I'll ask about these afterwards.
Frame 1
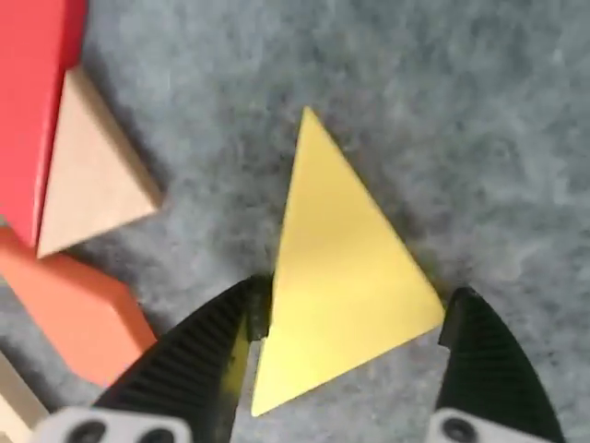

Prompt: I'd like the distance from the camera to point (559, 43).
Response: 8.8 centimetres or so.

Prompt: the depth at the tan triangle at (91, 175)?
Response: Around 9.5 centimetres.

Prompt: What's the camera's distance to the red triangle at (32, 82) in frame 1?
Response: It's 8.5 centimetres away.

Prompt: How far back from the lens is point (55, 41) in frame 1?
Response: Close to 8.1 centimetres.

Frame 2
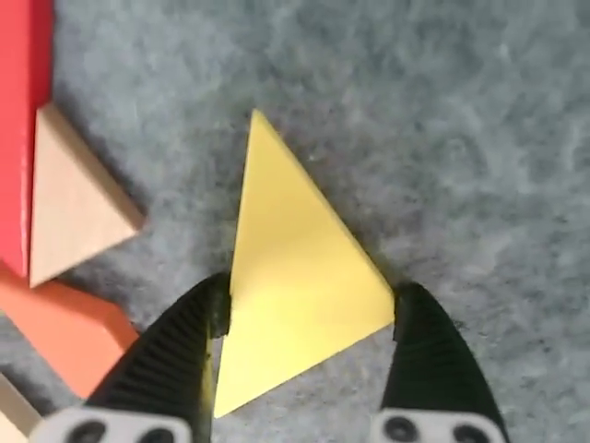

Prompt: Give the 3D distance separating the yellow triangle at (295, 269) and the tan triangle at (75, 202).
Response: ~5.5 centimetres

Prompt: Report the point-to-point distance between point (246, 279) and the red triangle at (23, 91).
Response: Just about 6.5 centimetres.

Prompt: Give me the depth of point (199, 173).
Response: 10.3 centimetres from the camera.

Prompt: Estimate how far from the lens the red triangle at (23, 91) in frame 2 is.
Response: The red triangle at (23, 91) in frame 2 sits about 8.6 centimetres away.

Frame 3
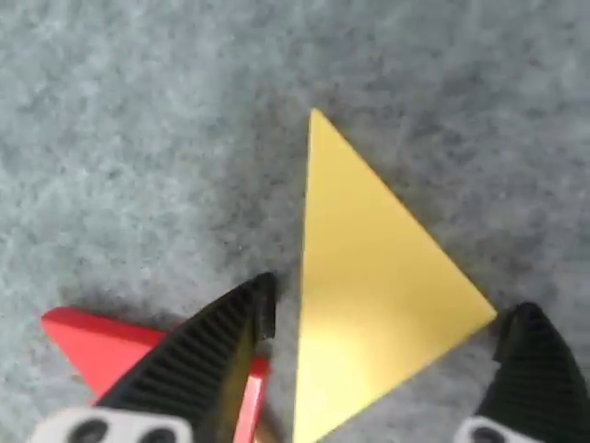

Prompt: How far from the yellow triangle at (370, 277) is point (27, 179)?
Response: About 9.7 centimetres apart.

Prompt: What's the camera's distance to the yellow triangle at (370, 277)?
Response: 10.8 centimetres, roughly.

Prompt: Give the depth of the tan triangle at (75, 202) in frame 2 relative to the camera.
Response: Roughly 9.8 centimetres.

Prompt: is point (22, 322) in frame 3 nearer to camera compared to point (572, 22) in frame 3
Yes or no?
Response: no

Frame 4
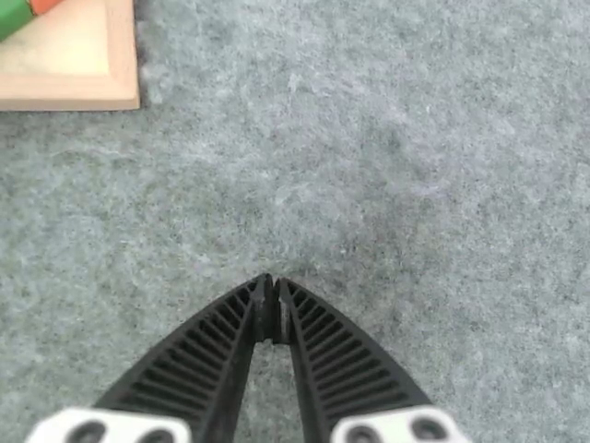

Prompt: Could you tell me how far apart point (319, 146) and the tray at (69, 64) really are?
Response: Roughly 9.6 centimetres.

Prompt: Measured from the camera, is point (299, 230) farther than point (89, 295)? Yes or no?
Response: yes

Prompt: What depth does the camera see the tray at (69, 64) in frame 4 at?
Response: The camera is 14.8 centimetres from the tray at (69, 64) in frame 4.

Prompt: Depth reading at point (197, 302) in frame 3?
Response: Its depth is about 11.9 centimetres.

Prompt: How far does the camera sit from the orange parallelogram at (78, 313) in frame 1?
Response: Looks like 11.1 centimetres.

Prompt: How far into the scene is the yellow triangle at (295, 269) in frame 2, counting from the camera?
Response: Around 10.9 centimetres.

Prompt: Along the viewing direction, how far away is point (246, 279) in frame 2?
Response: The depth is 11.2 centimetres.

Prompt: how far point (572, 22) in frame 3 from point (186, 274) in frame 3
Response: 11.2 centimetres

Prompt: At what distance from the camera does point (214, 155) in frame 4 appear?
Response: Point (214, 155) in frame 4 sits about 15.8 centimetres away.

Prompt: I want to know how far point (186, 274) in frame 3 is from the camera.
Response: Point (186, 274) in frame 3 sits about 11.7 centimetres away.

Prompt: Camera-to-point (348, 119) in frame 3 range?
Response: The depth is 10.2 centimetres.

